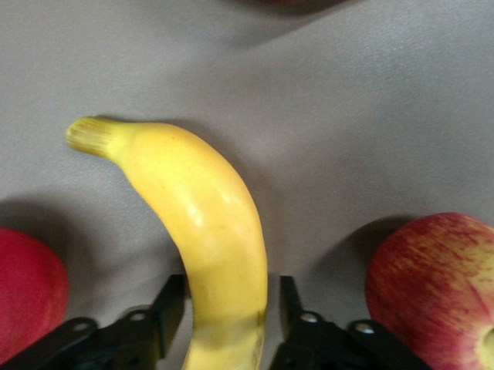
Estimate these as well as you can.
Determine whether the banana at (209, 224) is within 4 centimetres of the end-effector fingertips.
No
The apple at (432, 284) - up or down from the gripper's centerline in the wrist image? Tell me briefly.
Up, in the image.
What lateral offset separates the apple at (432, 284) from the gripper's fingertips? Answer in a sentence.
That's 7.7 centimetres right.
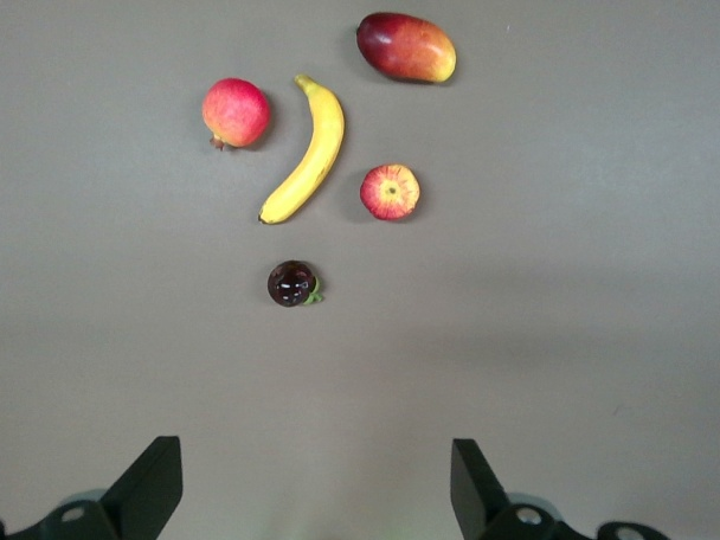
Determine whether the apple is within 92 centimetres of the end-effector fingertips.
Yes
